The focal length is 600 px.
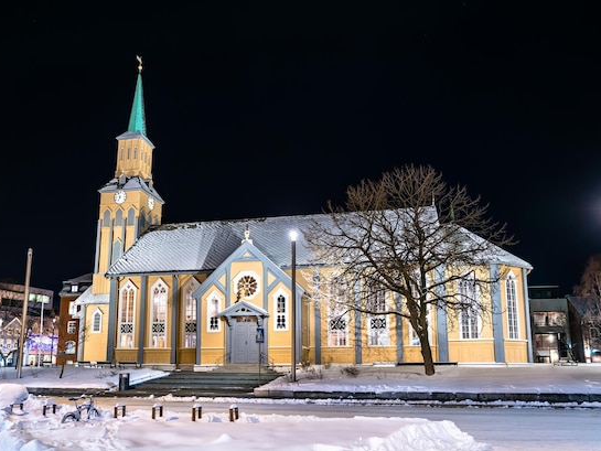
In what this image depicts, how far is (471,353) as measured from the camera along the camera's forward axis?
35.0 m

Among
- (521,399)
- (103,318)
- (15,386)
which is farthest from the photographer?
(103,318)

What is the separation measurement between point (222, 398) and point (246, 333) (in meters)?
10.4

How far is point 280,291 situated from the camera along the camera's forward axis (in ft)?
117

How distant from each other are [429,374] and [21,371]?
22293mm

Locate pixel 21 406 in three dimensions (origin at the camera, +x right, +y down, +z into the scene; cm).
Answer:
(-820, 531, 1762)

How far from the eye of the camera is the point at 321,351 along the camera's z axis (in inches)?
1434

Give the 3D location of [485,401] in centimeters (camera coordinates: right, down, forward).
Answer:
(667, 635, 2176)

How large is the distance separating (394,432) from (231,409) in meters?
5.11

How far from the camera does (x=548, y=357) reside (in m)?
75.1

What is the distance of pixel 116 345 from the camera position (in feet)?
130

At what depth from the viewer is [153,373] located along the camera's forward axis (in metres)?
32.1

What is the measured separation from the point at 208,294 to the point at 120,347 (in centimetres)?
784

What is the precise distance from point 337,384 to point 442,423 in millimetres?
12973

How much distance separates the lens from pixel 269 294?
35.8 m

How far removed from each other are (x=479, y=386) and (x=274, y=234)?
797 inches

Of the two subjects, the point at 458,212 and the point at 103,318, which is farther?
the point at 103,318

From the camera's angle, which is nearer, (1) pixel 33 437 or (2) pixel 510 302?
(1) pixel 33 437

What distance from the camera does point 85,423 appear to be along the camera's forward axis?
48.4 ft

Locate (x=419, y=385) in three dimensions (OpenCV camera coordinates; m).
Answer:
(4.81, 6.47, 24.41)

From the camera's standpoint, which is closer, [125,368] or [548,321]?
[125,368]

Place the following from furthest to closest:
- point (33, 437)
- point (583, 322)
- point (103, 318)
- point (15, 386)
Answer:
point (583, 322) > point (103, 318) > point (15, 386) > point (33, 437)

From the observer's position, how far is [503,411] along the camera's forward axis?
18.8 m
